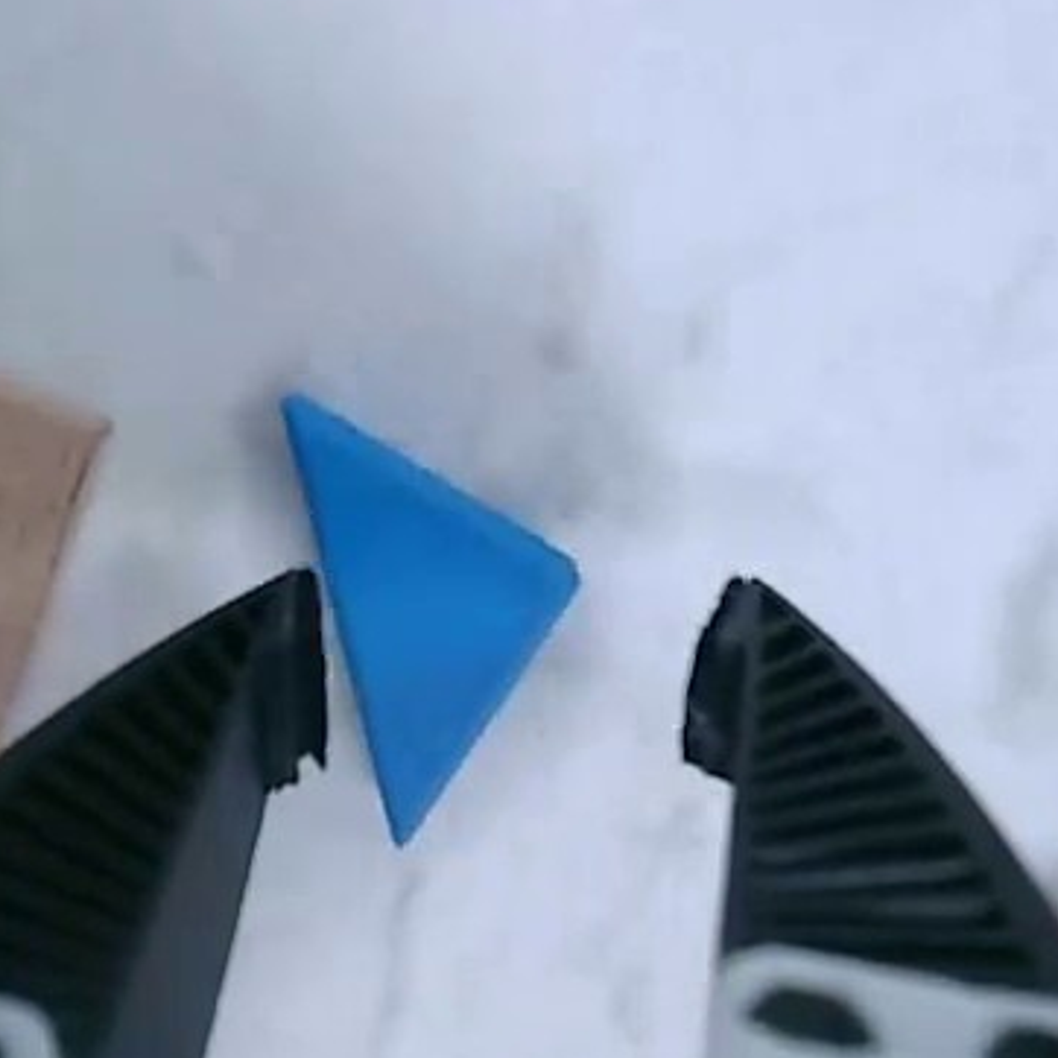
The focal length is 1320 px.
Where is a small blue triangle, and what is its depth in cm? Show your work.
Position in the image: (451, 594)
Edges: (336, 622), (571, 561)
Size in the image = √((571 - 336)² + (622 - 561)²) = 243 px
Actual size ≈ 2.3 cm
Distance from the camera = focal length × actual size / size in the image = 1320 × 2.3 / 243 = 12.5 cm
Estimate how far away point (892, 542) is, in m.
0.134
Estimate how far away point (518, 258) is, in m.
0.130
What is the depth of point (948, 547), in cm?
13.4
